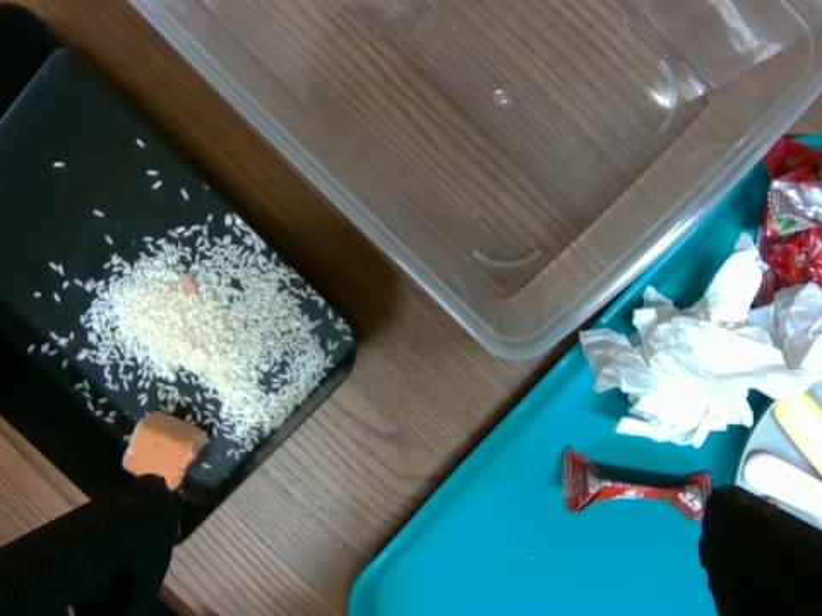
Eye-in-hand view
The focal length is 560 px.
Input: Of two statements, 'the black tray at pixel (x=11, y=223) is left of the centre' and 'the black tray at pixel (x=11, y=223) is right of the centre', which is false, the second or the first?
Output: the second
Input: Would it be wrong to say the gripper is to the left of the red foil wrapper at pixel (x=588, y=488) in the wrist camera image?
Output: no
